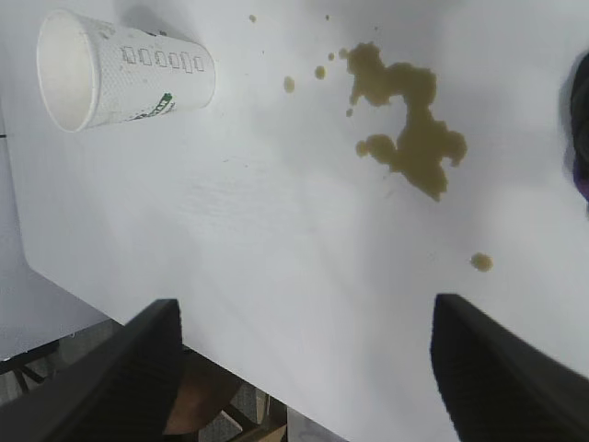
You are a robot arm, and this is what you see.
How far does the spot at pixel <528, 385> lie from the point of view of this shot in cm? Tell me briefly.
It's roughly 7.7 centimeters from the lens.
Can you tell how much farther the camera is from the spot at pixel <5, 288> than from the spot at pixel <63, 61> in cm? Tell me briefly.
50.6 centimeters, approximately.
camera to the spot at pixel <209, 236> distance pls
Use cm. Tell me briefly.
The depth is 44.0 centimeters.
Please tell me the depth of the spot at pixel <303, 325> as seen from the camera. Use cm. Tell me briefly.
Roughly 38.0 centimeters from the viewpoint.
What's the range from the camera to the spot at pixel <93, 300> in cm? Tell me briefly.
62.5 centimeters, roughly.
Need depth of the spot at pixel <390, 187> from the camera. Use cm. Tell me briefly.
Estimated at 31.2 centimeters.
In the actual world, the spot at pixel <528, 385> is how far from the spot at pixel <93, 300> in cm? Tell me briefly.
That's roughly 63.4 centimeters.
